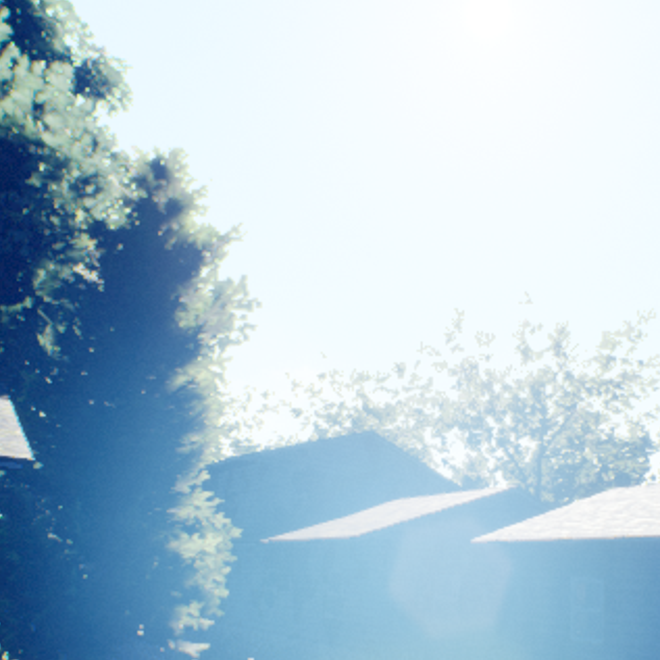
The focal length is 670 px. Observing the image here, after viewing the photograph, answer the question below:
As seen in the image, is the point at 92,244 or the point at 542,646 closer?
the point at 542,646

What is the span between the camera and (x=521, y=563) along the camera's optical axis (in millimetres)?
17432

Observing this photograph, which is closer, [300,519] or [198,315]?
[198,315]

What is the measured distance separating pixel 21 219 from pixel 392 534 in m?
15.1

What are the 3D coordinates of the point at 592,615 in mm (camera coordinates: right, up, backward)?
(7985, -8727, -18244)

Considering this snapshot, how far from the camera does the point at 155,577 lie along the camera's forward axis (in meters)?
17.4

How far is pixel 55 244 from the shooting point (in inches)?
955

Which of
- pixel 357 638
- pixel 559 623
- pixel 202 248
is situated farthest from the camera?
pixel 202 248

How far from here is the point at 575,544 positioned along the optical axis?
15946 mm

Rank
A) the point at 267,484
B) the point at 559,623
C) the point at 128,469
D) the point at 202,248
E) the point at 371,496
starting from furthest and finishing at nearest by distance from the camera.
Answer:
the point at 371,496 > the point at 267,484 > the point at 202,248 > the point at 128,469 > the point at 559,623

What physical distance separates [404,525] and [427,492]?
1388 centimetres

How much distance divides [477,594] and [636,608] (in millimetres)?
7537

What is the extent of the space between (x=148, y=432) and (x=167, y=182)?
7.85 m

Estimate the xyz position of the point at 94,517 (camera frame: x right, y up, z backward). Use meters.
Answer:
(-6.23, -5.24, -19.00)

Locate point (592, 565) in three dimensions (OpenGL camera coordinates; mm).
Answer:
(6608, -5935, -15282)

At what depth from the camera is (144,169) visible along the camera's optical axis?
886 inches

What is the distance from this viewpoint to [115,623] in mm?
17625

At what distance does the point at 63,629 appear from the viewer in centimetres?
1672

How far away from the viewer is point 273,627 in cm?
2425

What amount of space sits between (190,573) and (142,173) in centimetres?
1199

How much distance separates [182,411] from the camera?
20430mm

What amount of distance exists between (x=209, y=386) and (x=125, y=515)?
4.79 m

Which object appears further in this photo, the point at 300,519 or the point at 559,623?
the point at 300,519
